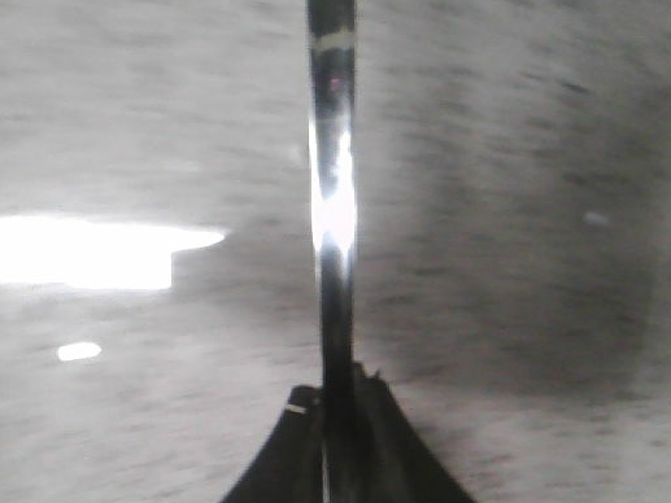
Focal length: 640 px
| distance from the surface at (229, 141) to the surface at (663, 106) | 0.097 m |
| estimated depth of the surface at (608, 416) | 0.161 m |
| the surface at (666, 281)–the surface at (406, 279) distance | 0.061 m |
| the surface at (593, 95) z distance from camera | 0.143 m |
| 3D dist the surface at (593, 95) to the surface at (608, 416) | 0.079 m |
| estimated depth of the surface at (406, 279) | 0.154 m |
